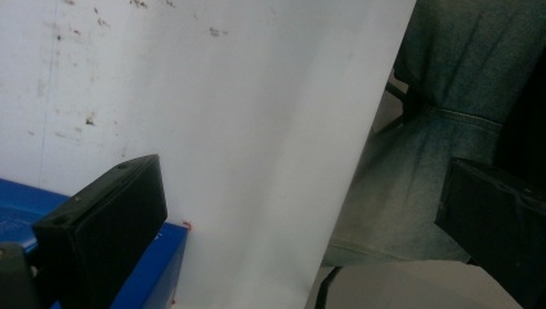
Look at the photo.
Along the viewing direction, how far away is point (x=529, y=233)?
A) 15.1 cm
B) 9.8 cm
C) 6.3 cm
C)
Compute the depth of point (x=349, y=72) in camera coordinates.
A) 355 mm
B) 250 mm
B)
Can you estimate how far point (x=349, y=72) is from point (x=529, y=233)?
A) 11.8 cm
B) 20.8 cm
B)
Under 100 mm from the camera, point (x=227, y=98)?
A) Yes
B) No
B)
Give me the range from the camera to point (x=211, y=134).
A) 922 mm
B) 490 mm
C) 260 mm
C)
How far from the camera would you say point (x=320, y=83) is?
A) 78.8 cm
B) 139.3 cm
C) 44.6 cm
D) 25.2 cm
D)
